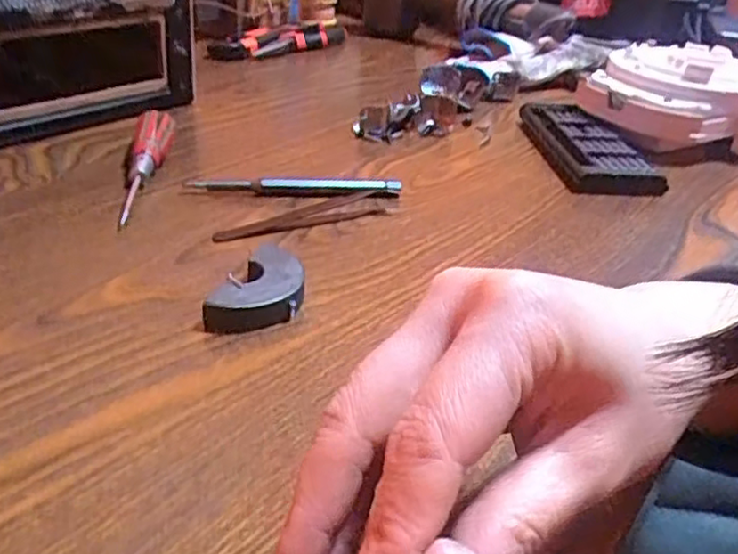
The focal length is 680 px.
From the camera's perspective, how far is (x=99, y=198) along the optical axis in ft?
1.375

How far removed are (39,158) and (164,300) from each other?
0.661 ft

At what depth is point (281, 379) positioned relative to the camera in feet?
0.933

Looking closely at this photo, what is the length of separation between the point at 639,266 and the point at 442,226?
11.5cm

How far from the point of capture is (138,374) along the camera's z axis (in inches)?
11.04

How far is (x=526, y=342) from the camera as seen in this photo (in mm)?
149

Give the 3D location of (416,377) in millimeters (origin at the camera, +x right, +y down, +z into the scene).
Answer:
(11, 24, 163)

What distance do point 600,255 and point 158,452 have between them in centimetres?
27.1

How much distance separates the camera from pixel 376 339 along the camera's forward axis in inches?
12.39

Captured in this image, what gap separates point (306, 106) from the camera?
61.3cm

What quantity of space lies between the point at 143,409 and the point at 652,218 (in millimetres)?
347

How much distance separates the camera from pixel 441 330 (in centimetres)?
16.6

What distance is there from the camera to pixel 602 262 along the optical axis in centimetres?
39.2

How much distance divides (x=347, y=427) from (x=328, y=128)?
442mm

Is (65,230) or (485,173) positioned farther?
(485,173)

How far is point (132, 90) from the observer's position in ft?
1.738

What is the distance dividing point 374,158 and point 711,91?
26.3 centimetres

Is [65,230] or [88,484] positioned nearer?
[88,484]

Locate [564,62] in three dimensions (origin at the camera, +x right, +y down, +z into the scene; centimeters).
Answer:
(19.9, -21.8, 70.0)

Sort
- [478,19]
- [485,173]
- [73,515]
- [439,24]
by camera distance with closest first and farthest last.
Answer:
[73,515] < [485,173] < [478,19] < [439,24]

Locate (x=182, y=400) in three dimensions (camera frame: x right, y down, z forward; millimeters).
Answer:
(-74, 49, 269)

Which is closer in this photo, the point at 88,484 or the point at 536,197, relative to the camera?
the point at 88,484

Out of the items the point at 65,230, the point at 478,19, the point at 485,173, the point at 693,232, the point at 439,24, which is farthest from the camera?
the point at 439,24
